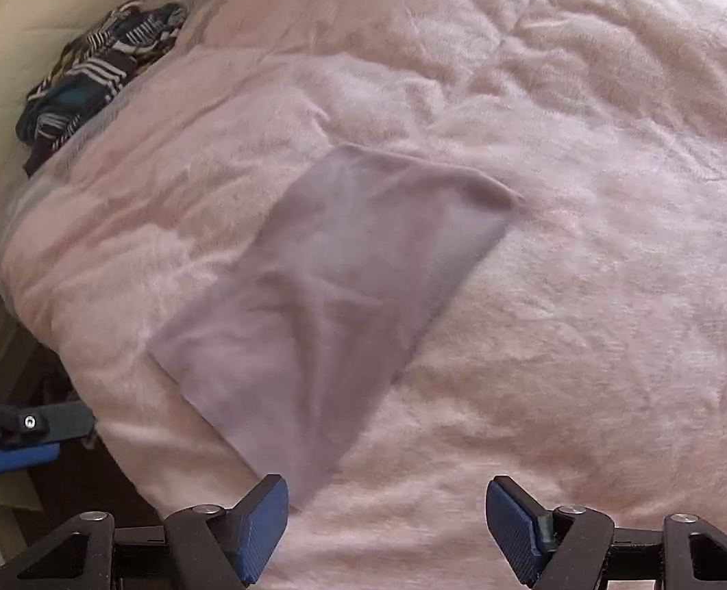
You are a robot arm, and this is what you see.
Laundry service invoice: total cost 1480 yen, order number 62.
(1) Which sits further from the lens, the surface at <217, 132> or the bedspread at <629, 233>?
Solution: the surface at <217, 132>
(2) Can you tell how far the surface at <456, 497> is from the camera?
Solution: about 27.0 centimetres
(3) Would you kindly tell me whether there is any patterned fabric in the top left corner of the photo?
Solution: Yes, there is.
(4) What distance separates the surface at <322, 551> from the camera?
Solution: about 27.6 centimetres
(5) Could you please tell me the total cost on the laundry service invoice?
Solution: 1480 yen
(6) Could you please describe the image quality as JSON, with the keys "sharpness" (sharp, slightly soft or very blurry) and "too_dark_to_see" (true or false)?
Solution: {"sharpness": "slightly soft", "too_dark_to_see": false}
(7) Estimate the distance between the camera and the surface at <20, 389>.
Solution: about 124.4 centimetres
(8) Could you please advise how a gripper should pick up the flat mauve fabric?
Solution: Pinch it gently at a corner or edge and lift slowly, taking care not to grab the bedding underneath.
